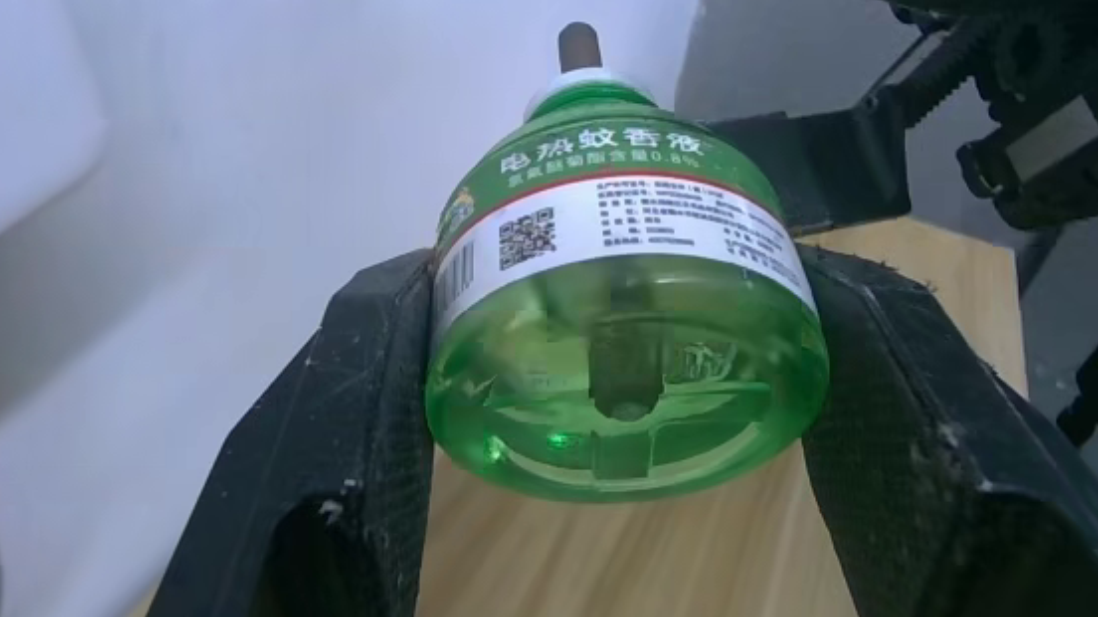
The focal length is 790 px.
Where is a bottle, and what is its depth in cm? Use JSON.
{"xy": [627, 315], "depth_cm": 7.2}
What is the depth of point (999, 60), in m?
0.128
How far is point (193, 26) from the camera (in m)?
0.228
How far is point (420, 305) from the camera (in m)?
0.084
